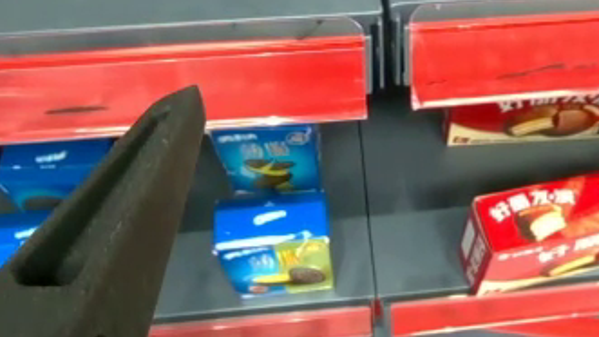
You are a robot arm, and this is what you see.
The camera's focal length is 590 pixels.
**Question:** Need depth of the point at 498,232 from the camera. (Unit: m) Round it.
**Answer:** ~0.51 m

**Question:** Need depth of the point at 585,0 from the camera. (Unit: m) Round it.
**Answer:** ~0.23 m

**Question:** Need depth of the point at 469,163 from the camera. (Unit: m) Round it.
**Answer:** ~0.66 m

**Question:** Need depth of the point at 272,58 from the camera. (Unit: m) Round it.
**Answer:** ~0.25 m

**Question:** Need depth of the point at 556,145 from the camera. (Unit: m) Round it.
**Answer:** ~0.65 m

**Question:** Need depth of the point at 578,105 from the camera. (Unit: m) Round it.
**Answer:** ~0.61 m

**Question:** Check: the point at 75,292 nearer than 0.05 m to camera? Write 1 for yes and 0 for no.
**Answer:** 0

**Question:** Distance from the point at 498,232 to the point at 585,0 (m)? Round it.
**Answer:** ~0.31 m

